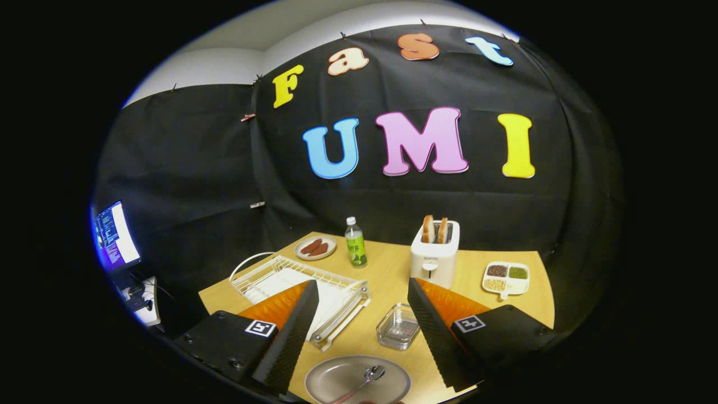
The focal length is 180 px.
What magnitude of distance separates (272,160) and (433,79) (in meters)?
0.999

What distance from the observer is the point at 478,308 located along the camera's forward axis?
0.081 m

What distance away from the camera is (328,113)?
2.427 ft

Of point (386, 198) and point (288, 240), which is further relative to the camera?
point (288, 240)

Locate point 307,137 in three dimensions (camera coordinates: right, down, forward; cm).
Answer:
(-28.6, -41.9, 82.9)

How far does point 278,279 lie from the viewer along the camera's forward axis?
0.567 metres

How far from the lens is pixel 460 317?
76 mm

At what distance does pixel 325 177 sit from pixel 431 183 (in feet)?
1.612

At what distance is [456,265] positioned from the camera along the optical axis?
0.549 metres

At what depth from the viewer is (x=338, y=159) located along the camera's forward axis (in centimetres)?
79.9

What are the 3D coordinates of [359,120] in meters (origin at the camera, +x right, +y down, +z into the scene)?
(-0.020, -0.437, 0.698)

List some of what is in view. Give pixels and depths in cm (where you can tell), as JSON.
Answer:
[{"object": "clear basket", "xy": [398, 327]}, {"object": "metal spoon", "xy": [370, 374]}, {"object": "grey plate", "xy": [342, 381]}, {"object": "divided snack dish", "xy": [506, 278], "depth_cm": 38.2}, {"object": "white toaster", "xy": [435, 255], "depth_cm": 40.3}, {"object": "white wire dish rack", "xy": [329, 298]}]

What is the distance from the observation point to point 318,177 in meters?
0.881

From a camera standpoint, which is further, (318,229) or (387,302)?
(318,229)

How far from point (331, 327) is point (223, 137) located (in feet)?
4.150

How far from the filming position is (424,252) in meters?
0.417

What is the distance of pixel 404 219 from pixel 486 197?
1.191ft

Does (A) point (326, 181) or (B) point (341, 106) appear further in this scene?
(A) point (326, 181)
